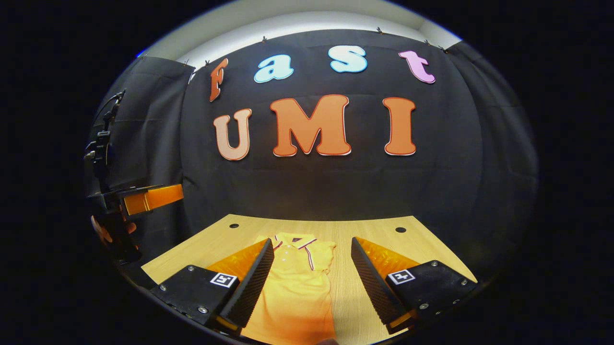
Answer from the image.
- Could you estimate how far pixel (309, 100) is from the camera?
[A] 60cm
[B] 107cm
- [A]
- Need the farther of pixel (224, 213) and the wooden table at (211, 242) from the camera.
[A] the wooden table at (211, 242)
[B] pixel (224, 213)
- [B]
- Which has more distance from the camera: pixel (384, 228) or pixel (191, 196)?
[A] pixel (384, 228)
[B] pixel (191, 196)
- [B]
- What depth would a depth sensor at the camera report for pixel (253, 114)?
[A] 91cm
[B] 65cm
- [B]
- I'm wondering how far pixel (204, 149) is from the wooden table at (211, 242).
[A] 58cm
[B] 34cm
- [A]
